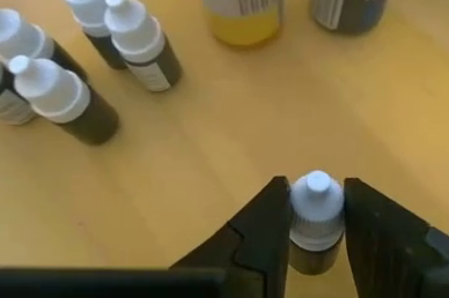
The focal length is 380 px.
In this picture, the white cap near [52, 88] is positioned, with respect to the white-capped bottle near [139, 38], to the left.
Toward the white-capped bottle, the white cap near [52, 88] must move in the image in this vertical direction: up.
